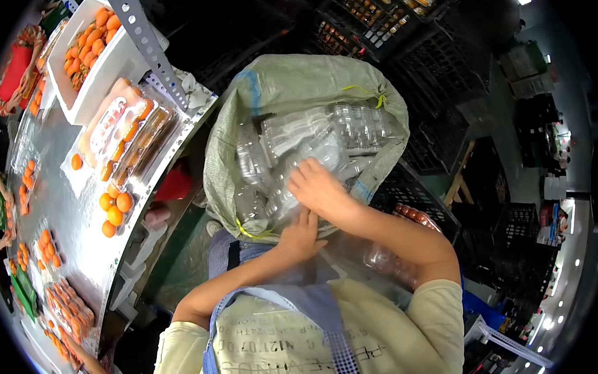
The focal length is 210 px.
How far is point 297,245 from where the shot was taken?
0.385m

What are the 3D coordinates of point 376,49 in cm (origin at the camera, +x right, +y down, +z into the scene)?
(30.4, -53.0, 63.3)

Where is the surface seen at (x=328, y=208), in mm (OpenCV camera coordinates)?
(46, 33, 323)

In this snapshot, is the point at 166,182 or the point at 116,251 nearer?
the point at 116,251

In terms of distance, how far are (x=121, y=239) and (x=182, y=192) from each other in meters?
0.622

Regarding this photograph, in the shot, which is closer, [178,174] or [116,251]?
[116,251]

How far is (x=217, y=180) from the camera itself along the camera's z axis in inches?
14.97

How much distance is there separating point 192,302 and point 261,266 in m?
0.145

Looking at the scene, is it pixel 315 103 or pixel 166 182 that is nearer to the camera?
pixel 315 103

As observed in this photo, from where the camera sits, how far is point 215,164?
368 millimetres

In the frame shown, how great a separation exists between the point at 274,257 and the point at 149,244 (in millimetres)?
832

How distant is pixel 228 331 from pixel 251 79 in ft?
1.436

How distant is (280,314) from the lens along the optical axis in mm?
241

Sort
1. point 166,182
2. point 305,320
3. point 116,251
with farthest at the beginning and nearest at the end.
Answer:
point 166,182
point 116,251
point 305,320

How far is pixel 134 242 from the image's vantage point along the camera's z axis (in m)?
0.801

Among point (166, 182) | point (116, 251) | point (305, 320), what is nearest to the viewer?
point (305, 320)

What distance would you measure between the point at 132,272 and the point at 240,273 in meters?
0.870

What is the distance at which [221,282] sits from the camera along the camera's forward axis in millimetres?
321

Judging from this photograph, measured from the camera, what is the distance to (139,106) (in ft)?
0.979

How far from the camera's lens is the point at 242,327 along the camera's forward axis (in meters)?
0.209

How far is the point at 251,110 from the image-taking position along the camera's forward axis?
450mm

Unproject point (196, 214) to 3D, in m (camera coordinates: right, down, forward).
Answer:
(-0.706, 0.190, 1.286)

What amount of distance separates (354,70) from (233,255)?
1.857ft
